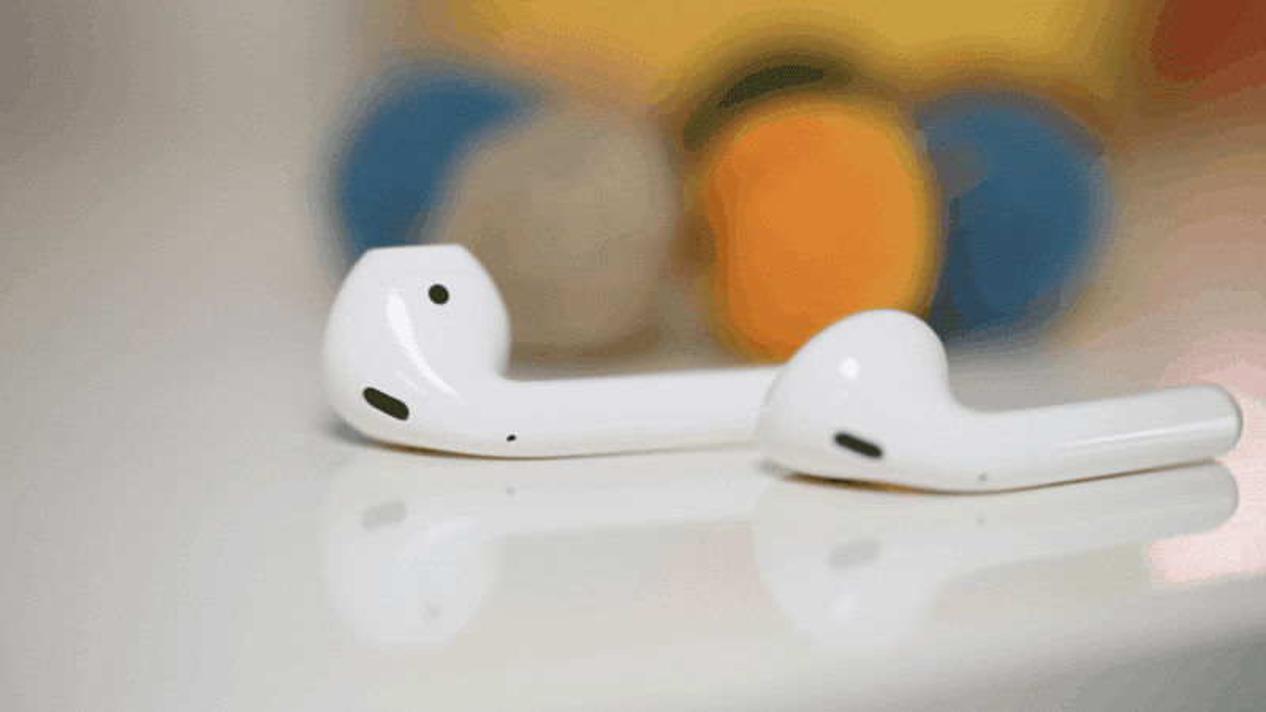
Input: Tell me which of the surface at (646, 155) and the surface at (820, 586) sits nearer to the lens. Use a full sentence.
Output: When the surface at (646, 155) and the surface at (820, 586) are compared by distance to the camera, the closer is the surface at (820, 586).
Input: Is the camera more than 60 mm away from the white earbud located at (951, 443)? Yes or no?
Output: Yes
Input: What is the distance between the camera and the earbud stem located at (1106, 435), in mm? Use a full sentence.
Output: From the viewpoint of this photo, the earbud stem located at (1106, 435) is 125 mm away.
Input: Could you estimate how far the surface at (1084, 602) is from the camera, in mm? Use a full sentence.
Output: The surface at (1084, 602) sits 107 mm from the camera.
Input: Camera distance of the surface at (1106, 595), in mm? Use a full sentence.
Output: The camera depth at the surface at (1106, 595) is 108 mm.
